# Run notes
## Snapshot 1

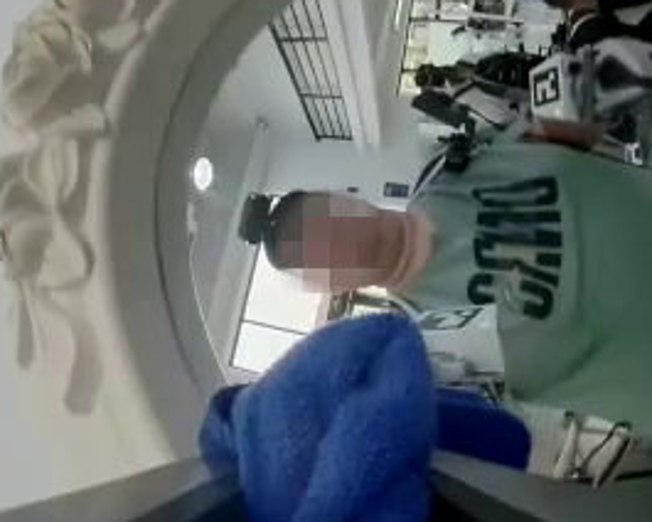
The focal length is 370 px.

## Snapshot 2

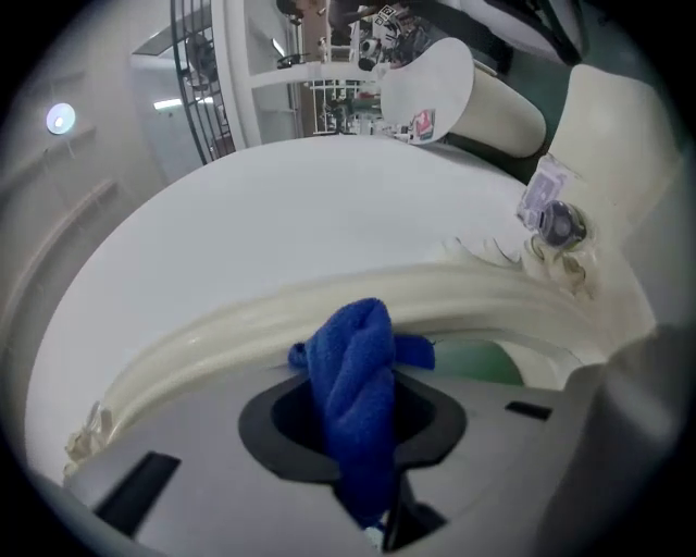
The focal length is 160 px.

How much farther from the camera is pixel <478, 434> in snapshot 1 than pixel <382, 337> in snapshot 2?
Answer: 3.5 centimetres
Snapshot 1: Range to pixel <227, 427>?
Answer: 9.6 centimetres
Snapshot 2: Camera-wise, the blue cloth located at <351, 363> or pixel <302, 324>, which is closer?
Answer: the blue cloth located at <351, 363>
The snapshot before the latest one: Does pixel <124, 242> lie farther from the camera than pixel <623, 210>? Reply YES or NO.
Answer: NO
